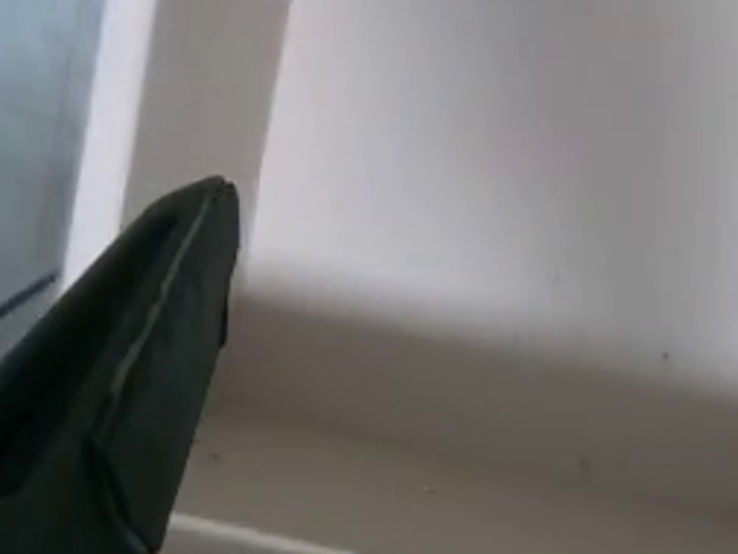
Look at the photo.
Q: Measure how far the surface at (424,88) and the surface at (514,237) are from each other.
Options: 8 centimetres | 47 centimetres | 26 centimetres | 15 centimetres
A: 8 centimetres
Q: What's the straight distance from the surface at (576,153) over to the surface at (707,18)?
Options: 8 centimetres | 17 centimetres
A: 8 centimetres
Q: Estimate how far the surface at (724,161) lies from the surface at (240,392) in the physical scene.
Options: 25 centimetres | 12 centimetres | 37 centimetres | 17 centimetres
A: 25 centimetres
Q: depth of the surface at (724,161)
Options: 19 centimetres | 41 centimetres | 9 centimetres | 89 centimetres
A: 41 centimetres
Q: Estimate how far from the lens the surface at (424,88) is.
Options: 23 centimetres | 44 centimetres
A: 44 centimetres
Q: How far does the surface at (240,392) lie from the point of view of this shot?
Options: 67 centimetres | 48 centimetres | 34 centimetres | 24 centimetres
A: 48 centimetres
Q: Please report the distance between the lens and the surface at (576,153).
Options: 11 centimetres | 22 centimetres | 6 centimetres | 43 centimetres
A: 43 centimetres
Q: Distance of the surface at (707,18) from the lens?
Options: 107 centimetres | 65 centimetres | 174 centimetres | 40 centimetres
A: 40 centimetres
